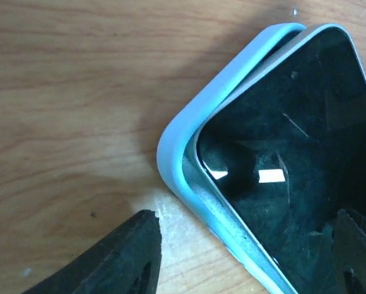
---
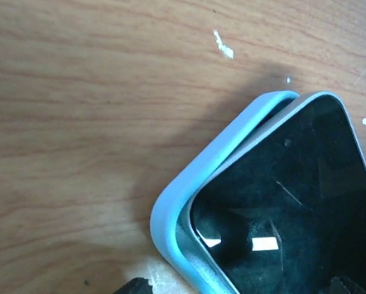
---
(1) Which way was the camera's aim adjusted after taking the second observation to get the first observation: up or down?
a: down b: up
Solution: a
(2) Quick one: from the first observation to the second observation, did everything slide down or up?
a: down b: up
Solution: a
